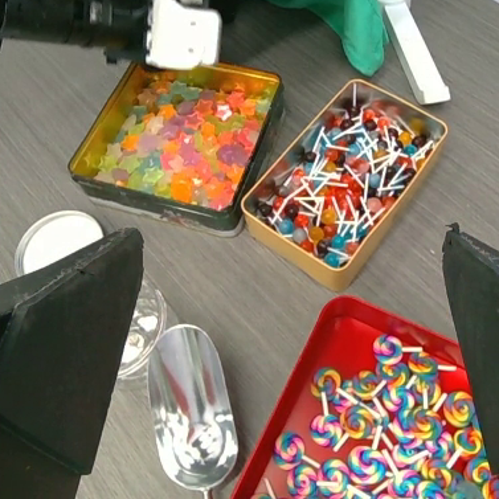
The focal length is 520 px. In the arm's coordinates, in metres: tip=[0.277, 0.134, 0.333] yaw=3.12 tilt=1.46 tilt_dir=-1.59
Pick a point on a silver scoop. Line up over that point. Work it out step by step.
Silver scoop: pixel (187, 389)
Going straight down, the gripper lands at: (303, 424)
Offset right in the picture ≈ -0.085 m
Offset up in the picture ≈ 0.016 m
Picture right, in the arm's axes = (cos(yaw), sin(yaw)) = (cos(3.12), sin(3.12)) = (-1.000, 0.022)
Picture up, in the arm's axes = (-sin(yaw), cos(yaw)) = (-0.022, -1.000)
Move = offset right × picture right + offset up × picture up = -0.085 × (-1.000, 0.022) + 0.016 × (-0.022, -1.000) = (0.085, -0.018) m
New position = tip + move = (0.277, 0.134) + (0.085, -0.018) = (0.362, 0.116) m
Length of the move = √(0.085² + (-0.018)²) = 0.087 m
Already lined up (within 0.02 m)? 0.087 ≥ 0.02, so no
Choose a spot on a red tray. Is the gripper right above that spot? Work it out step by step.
Red tray: pixel (348, 323)
Going straight down, the gripper lands at: (303, 424)
Offset right in the picture ≈ 0.038 m
Offset up in the picture ≈ 0.080 m
Picture right, in the arm's axes = (cos(yaw), sin(yaw)) = (cos(3.12), sin(3.12)) = (-1.000, 0.022)
Picture up, in the arm's axes = (-sin(yaw), cos(yaw)) = (-0.022, -1.000)
Move = offset right × picture right + offset up × picture up = 0.038 × (-1.000, 0.022) + 0.080 × (-0.022, -1.000) = (-0.040, -0.079) m
New position = tip + move = (0.277, 0.134) + (-0.040, -0.079) = (0.237, 0.055) m
Length of the move = √((-0.040)² + (-0.079)²) = 0.089 m
Lined up (within 0.02 m)? 0.089 ≥ 0.02, so no
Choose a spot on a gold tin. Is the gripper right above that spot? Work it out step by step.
Gold tin: pixel (338, 279)
Going straight down, the gripper lands at: (303, 424)
Offset right in the picture ≈ 0.030 m
Offset up in the picture ≈ 0.111 m
Picture right, in the arm's axes = (cos(yaw), sin(yaw)) = (cos(3.12), sin(3.12)) = (-1.000, 0.022)
Picture up, in the arm's axes = (-sin(yaw), cos(yaw)) = (-0.022, -1.000)
Move = offset right × picture right + offset up × picture up = 0.030 × (-1.000, 0.022) + 0.111 × (-0.022, -1.000) = (-0.032, -0.110) m
New position = tip + move = (0.277, 0.134) + (-0.032, -0.110) = (0.245, 0.024) m
Length of the move = √((-0.032)² + (-0.110)²) = 0.115 m
Lined up (within 0.02 m)? 0.115 ≥ 0.02, so no
